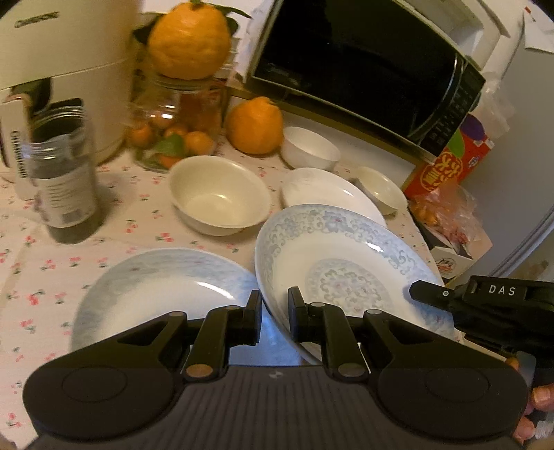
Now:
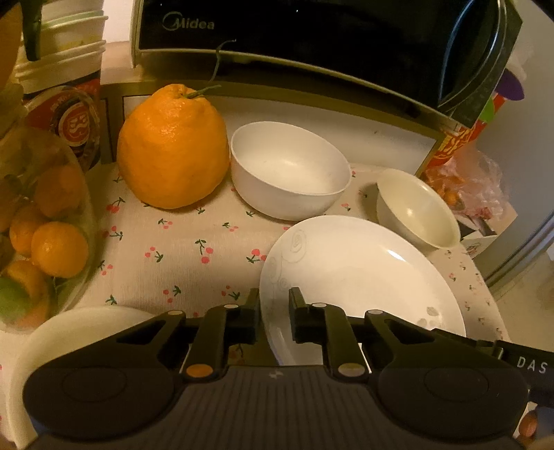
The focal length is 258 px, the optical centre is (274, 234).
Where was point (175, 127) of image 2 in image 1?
[263, 115]
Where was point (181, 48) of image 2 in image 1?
[271, 81]
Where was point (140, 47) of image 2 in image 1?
[253, 75]
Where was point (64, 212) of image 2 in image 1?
[207, 130]
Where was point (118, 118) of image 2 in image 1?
[227, 104]
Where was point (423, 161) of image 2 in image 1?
[406, 180]
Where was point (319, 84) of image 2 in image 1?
[337, 115]
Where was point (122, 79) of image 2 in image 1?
[232, 85]
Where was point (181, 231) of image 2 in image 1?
[252, 162]
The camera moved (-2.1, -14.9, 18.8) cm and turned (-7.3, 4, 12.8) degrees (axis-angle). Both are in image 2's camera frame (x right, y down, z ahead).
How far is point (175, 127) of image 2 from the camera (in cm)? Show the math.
Match in image 1: (263, 115)
Lens distortion: too large to triangulate
Estimated depth ≈ 15.1 cm
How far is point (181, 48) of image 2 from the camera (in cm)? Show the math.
Match in image 1: (271, 81)
Lens distortion: too large to triangulate
Estimated depth ≈ 14.6 cm
